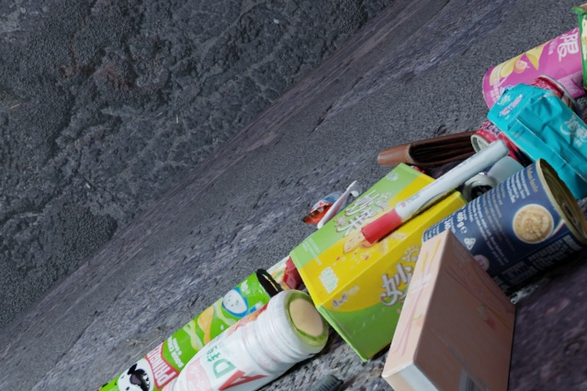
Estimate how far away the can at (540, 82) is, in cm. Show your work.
Edge pixels: (545, 74), (478, 150)
Physical size ≈ 10.0 cm
Size in pixels = sqrt((545 - 478)^2 + (150 - 74)^2) = 101 px
Focal length ≈ 840 px
Distance = focal length * physical size / size in pixels = 840 * 10.0 / 101 = 83.2 cm
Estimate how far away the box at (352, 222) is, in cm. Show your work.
Edge pixels: (291, 260), (417, 170)
Physical size ≈ 18.7 cm
Size in pixels = sqrt((417 - 291)^2 + (260 - 170)^2) = 155 px
Distance = focal length * physical size / size in pixels = 840 * 18.7 / 155 = 101.3 cm
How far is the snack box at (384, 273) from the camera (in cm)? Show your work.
Edge pixels: (320, 313), (461, 193)
Physical size ≈ 17.6 cm
Size in pixels = sqrt((461 - 320)^2 + (313 - 193)^2) = 185 px
Distance = focal length * physical size / size in pixels = 840 * 17.6 / 185 = 79.9 cm
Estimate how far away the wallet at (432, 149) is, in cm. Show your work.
Edge pixels: (378, 163), (472, 144)
Physical size ≈ 10.6 cm
Size in pixels = sqrt((472 - 378)^2 + (163 - 144)^2) = 96 px
Distance = focal length * physical size / size in pixels = 840 * 10.6 / 96 = 92.8 cm
